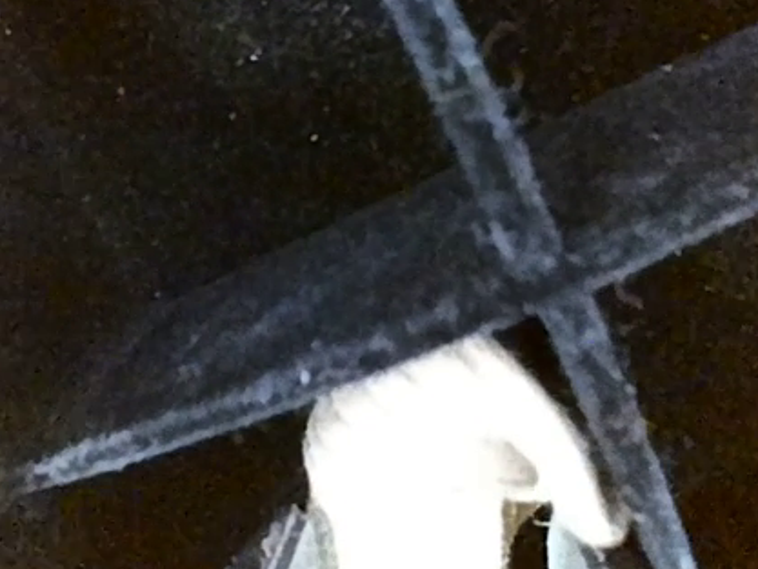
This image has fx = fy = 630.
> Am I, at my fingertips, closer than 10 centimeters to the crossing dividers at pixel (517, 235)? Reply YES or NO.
YES
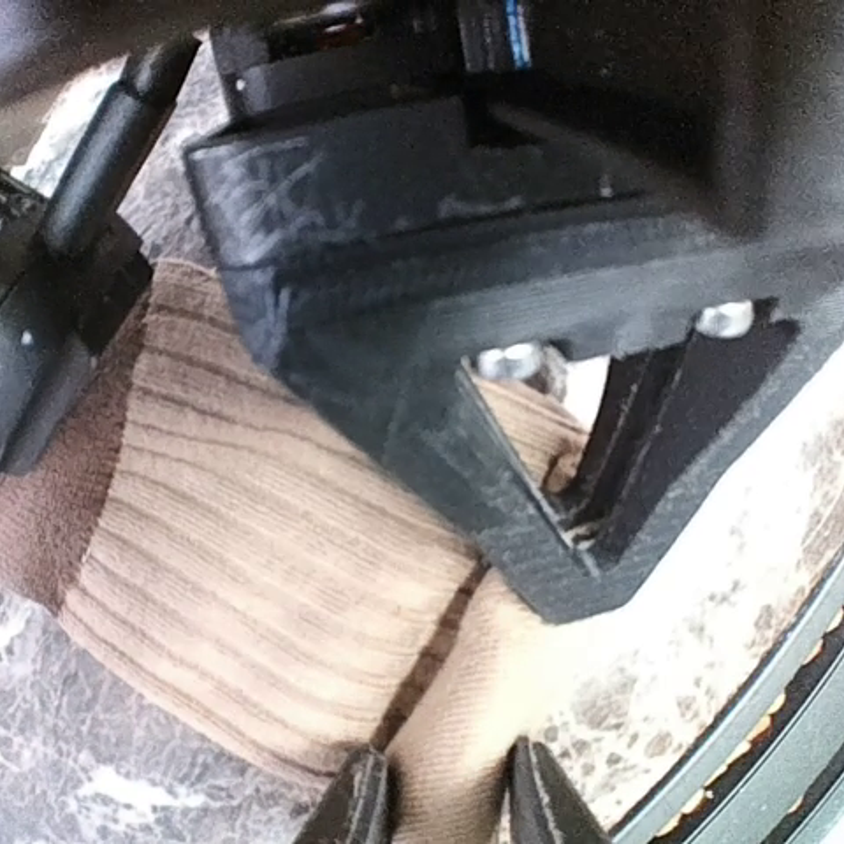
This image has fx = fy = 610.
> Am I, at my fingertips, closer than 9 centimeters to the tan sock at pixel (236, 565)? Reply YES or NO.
YES
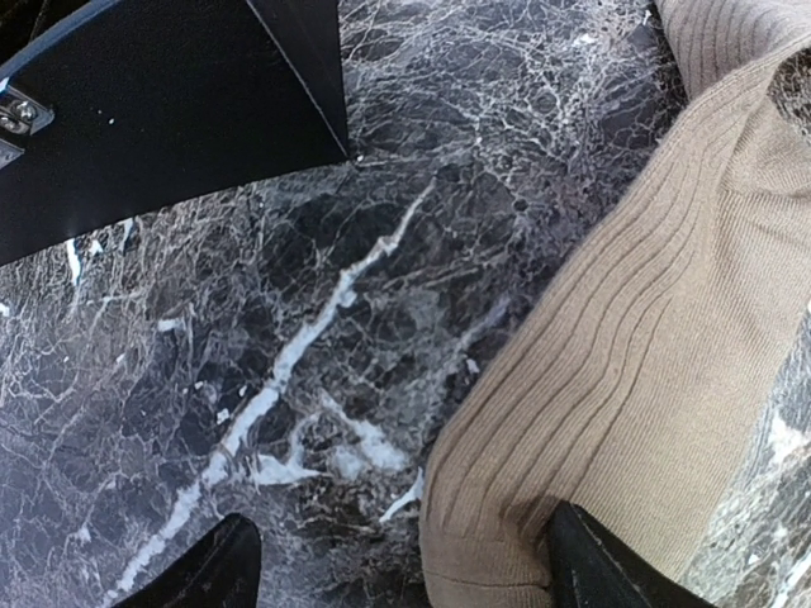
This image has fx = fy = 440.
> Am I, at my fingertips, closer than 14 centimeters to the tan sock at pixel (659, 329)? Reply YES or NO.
YES
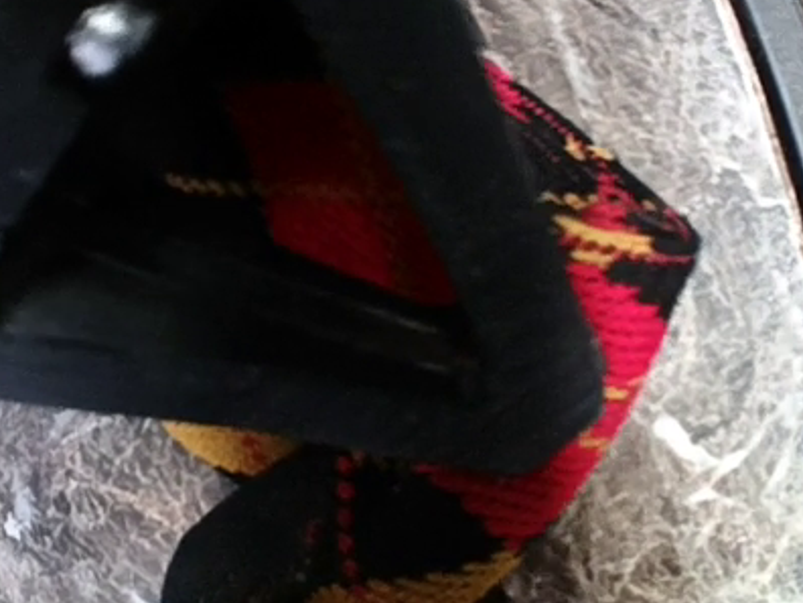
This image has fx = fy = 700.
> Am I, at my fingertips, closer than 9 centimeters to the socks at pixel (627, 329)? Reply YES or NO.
YES
